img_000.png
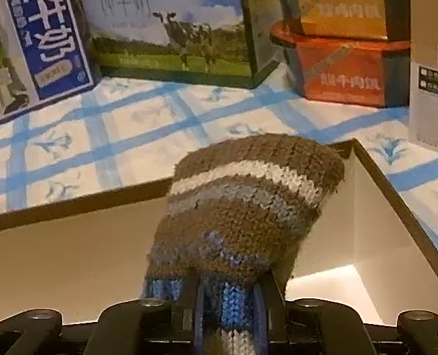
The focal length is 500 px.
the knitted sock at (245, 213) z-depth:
13.2 centimetres
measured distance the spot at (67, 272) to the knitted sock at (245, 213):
24.9 centimetres
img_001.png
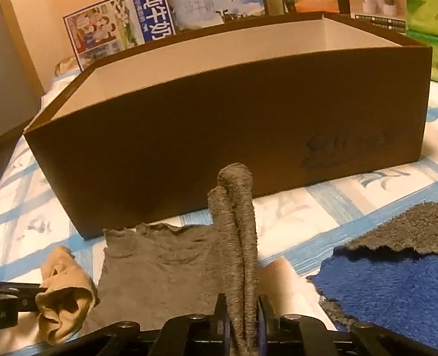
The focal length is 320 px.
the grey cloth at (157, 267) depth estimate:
22.7 centimetres
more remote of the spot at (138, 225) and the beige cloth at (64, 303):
the spot at (138, 225)
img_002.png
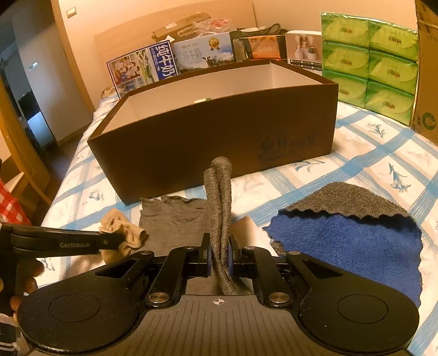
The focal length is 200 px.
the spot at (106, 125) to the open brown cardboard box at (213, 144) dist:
17.7 centimetres
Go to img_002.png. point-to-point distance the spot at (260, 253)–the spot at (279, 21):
172.3 centimetres
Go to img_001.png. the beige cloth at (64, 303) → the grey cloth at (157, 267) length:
7.7 centimetres
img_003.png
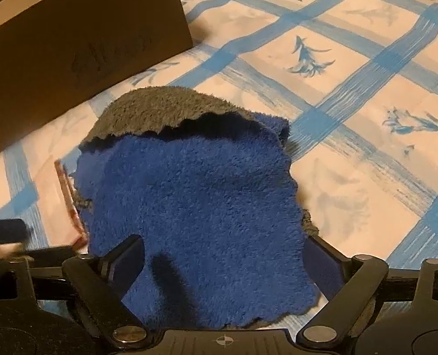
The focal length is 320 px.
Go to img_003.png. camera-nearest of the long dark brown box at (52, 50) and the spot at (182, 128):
the spot at (182, 128)
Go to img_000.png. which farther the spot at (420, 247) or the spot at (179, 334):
the spot at (420, 247)
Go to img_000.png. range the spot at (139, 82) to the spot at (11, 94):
19.6 centimetres
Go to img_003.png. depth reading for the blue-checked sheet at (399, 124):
20.9 centimetres
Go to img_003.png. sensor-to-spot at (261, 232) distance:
16.6 centimetres
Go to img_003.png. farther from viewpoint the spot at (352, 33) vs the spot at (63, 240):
the spot at (352, 33)
